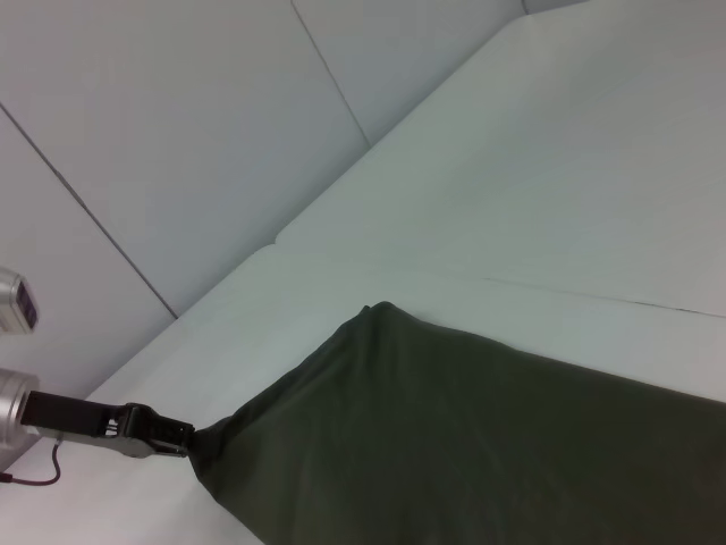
(1) Please report the distance between the lens and the shirt @ (x=477, y=443). Round it.
Solution: Around 46 cm.
(2) Please report the distance between the lens and pixel (x=495, y=254). Round it.
Solution: Around 64 cm.
(3) Please report the distance between the lens and pixel (x=243, y=237). Round it.
Solution: Around 95 cm.
(4) Please report the distance between the lens and pixel (x=137, y=311). Round it.
Solution: Around 88 cm.
